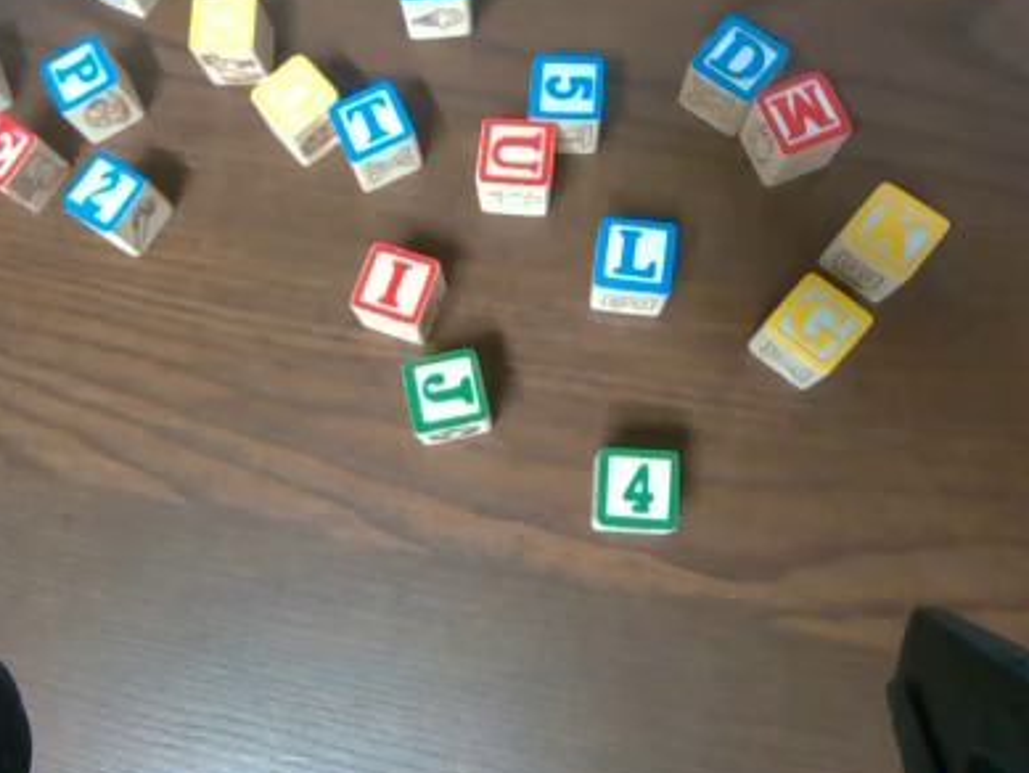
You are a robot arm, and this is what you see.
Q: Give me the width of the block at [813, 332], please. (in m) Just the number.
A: 0.038
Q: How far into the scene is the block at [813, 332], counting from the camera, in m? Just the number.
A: 0.326
